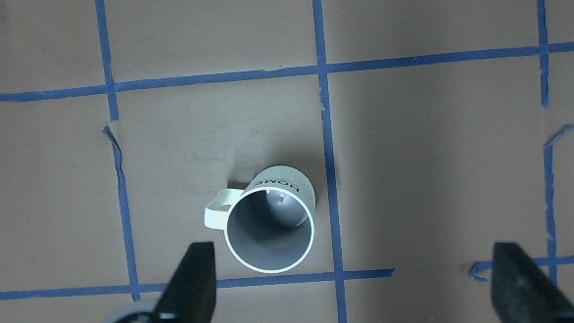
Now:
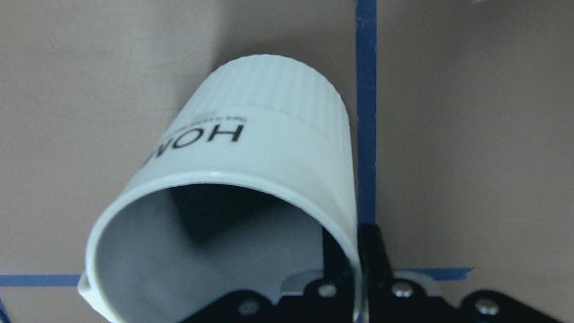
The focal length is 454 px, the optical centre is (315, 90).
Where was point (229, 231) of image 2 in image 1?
[270, 236]
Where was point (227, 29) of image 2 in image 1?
[270, 146]
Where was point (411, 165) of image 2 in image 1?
[354, 209]
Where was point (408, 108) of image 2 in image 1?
[350, 179]
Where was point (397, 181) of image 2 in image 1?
[348, 218]
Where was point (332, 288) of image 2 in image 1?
on the gripper
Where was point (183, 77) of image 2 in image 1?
[250, 168]
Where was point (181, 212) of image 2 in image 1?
[250, 224]
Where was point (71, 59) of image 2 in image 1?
[202, 161]
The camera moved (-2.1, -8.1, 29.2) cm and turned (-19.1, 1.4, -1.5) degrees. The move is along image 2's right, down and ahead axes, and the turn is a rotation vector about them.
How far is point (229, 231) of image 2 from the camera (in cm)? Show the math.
In image 1: (270, 236)
Lens distortion: small
Without the rotation = (270, 236) rotated by (19.1, -1.4, 1.5) degrees = (259, 79)
Shift in y = 79 - 231 = -152 px
Pixels from centre = 79 - 90 = -11 px
Depth = (focal length * move down - pixels from centre * move ahead) / shift = (454 * (-8.1) - (-11) * 29.2) / (-152) = (-3677.4 - (-321.2)) / (-152) = -3356.2 / (-152) = 22.1 cm
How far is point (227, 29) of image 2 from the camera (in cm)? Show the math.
In image 1: (270, 146)
Lens distortion: small
Without the rotation = (270, 146) rotated by (19.1, -1.4, 1.5) degrees = (258, -9)
Shift in y = -9 - 29 = -38 px
Pixels from centre = -9 - 90 = -99 px
Depth = (focal length * move down - pixels from centre * move ahead) / shift = (454 * (-8.1) - (-99) * 29.2) / (-38) = (-3677.4 - (-2890.8)) / (-38) = -786.6 / (-38) = 20.7 cm
